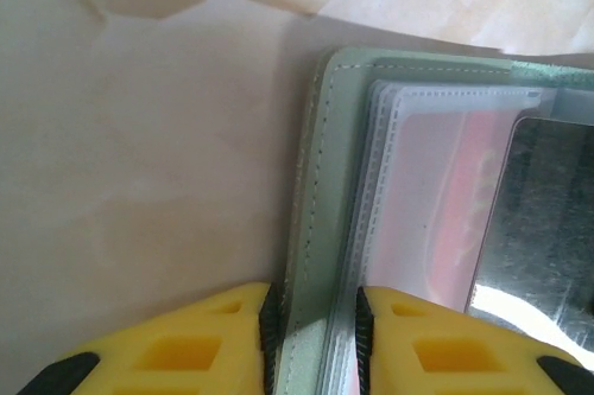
Question: In a top-bottom mirrored copy of this photo, which side shows the card located at (583, 216), left or right?
Answer: Right.

Question: Viewing the camera frame through a mirror by mistake, on which side of the gripper would the card located at (583, 216) seem to be, right or left?
Answer: Left.

